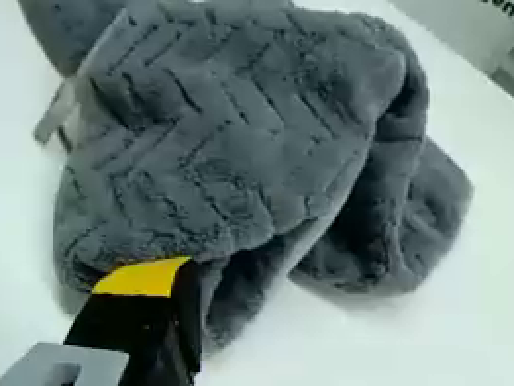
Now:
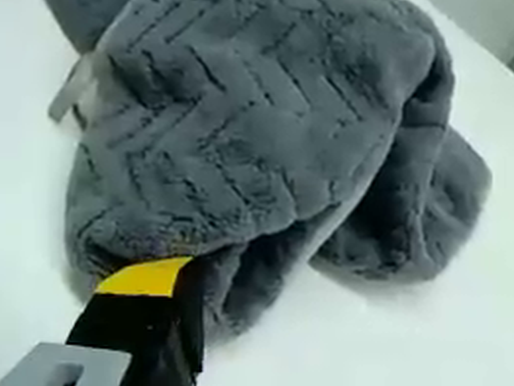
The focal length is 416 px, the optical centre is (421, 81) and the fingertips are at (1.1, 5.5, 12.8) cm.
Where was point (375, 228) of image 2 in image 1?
[352, 242]
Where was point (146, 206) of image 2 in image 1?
[129, 224]
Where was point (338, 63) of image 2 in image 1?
[310, 81]
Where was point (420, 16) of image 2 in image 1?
[392, 34]
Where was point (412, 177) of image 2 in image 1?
[388, 191]
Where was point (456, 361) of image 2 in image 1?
[439, 370]
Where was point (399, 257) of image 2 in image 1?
[378, 269]
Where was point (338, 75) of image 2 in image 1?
[311, 93]
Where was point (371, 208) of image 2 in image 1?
[348, 222]
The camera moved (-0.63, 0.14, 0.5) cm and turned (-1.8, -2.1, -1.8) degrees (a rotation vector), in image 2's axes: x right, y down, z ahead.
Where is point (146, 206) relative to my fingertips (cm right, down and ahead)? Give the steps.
Match in image 1: (129, 224)
Lens distortion: too large to triangulate
Depth ~ 10.9 cm
Right of the camera ~ -9.0 cm
Down from the camera ~ 4.1 cm
Offset = (right, down, depth) - fingertips = (-9.0, 4.1, 10.9) - (1.1, 5.5, 12.8) = (-10.1, -1.4, -1.9) cm
Would the fingertips close on that exact spot? no
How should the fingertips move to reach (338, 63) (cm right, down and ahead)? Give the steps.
Match in image 1: (310, 81)
Lens distortion: small
Corrected for the turn = (310, 81) rotated by (1.8, 2.1, 1.8) degrees = (326, 65)
Shift in x = 326 - 338 = -12 px
Pixels from centre = 326 - 421 = -95 px
Depth = (focal length * move right - pixels from centre * move ahead) / shift = (416 * (-0.63) - (-95) * 0.5) / (-12) = (-262.08 - (-47.5)) / (-12) = -214.58 / (-12) = 17.9 cm
Right of the camera = (x - centre x) * depth / focal length = (338 - 421) * 17.9 / 416 = -3.6 cm
Down from the camera = (y - centre y) * depth / focal length = (63 - 81) * 17.9 / 416 = -0.8 cm
Offset = (right, down, depth) - fingertips = (-3.6, -0.8, 17.9) - (1.1, 5.5, 12.8) = (-4.7, -6.3, 5.1) cm
Would the fingertips close on that exact spot? no
